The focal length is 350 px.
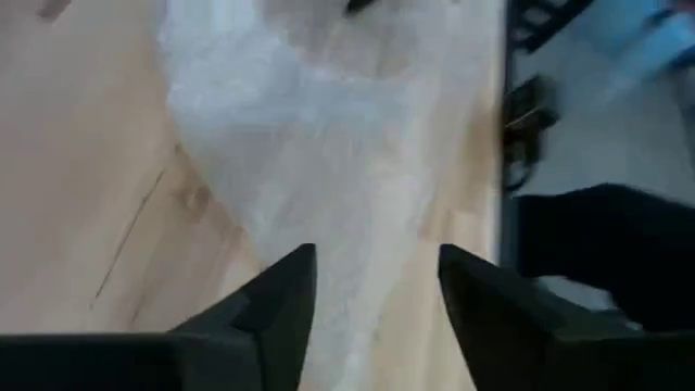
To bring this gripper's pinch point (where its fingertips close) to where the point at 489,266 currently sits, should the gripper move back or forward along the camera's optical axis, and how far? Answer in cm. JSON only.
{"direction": "back", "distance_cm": 2.2}

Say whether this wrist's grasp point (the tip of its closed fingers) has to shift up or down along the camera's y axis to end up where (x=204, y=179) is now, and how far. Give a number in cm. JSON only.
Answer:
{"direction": "up", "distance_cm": 3.1}

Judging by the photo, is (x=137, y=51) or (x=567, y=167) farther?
(x=567, y=167)

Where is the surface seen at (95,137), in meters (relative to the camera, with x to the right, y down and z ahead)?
(-0.153, -0.037, 0.209)

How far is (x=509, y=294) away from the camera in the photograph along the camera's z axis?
72mm

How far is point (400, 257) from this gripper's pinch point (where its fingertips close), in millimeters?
147

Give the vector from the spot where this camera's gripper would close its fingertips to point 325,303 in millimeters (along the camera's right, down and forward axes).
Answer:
(-26, 48, 114)

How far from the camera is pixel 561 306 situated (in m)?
0.067

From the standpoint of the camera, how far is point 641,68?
1.790 metres

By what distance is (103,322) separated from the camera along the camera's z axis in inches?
7.11

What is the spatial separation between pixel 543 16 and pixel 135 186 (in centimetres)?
69.5

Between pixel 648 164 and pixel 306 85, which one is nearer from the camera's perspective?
pixel 306 85

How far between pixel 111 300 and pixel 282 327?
165 millimetres

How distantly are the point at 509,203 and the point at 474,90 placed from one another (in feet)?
0.386

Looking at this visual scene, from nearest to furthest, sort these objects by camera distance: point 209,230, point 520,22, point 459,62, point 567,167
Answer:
point 209,230, point 459,62, point 520,22, point 567,167

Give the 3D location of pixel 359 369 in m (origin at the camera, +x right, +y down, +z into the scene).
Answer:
(0.006, 0.106, 0.217)

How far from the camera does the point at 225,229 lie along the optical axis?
218 mm

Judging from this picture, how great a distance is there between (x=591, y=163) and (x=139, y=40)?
5.239 feet

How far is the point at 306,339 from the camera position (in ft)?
0.305

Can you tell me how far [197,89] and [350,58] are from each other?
0.130m

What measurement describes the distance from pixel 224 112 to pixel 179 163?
0.049 meters

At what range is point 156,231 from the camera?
20.4 cm

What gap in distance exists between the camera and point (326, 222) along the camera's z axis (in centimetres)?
24.3

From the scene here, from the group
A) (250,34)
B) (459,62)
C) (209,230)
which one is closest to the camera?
(209,230)

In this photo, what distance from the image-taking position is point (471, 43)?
0.369m

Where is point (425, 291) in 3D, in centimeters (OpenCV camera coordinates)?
(5.3, 6.6, 25.0)

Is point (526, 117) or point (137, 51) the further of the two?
point (526, 117)
